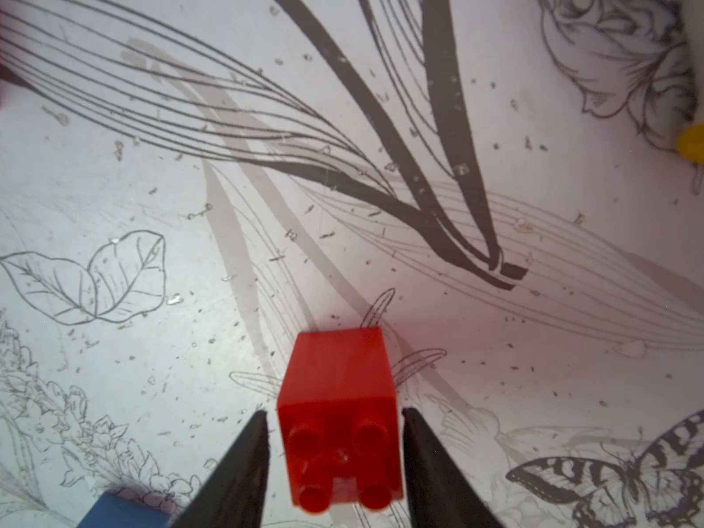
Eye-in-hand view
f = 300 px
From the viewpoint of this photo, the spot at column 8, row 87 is 9.2 cm away.
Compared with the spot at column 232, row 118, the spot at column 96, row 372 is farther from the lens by 2.0 cm.
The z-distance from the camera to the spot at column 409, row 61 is 9.4 cm.
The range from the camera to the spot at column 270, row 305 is 11.1 cm.
